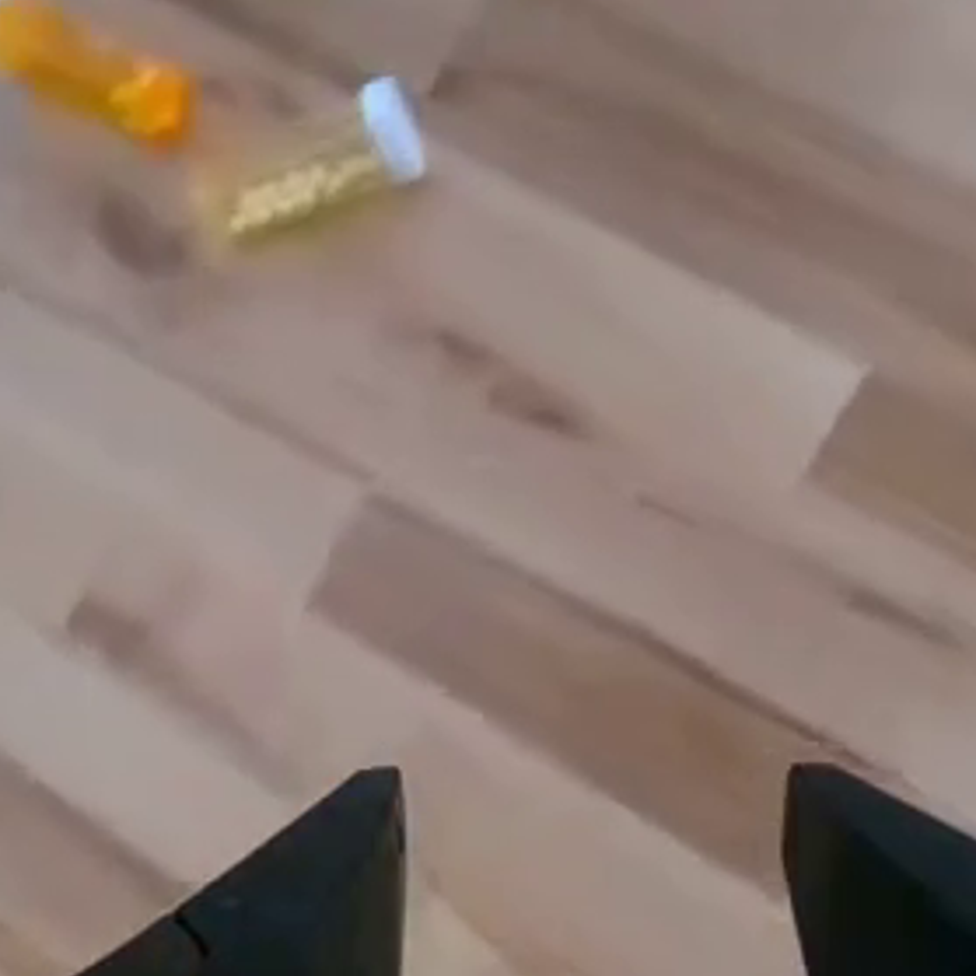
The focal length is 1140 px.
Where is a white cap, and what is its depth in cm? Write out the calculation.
Location: (393, 131)
Endpoints: (374, 83), (413, 180)
Size in the image = sqrt((413 - 374)^2 + (180 - 83)^2) = 105 px
True size ≈ 2.6 cm
Depth = focal length * true size / size in the image = 1140 * 2.6 / 105 = 28.2 cm
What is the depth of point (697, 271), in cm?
30.2
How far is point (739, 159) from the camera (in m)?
0.300
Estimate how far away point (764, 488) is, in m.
0.299
